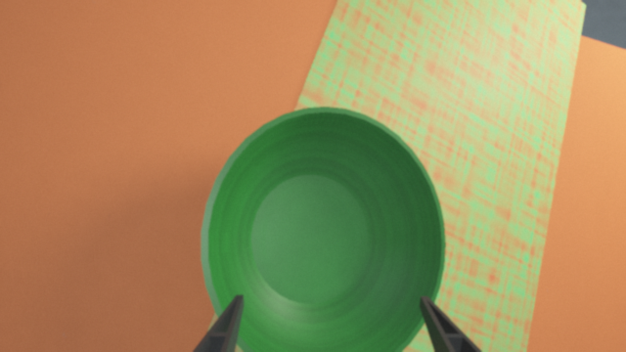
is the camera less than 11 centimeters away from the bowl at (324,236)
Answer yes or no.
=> No
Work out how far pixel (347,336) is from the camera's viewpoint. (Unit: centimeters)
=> Roughly 20.8 centimeters
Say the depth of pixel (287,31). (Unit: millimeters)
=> Roughly 238 millimeters
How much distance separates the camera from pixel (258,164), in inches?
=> Roughly 7.9 inches
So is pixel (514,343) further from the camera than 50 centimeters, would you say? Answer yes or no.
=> No
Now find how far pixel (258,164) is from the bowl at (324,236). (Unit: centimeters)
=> Roughly 5.9 centimeters
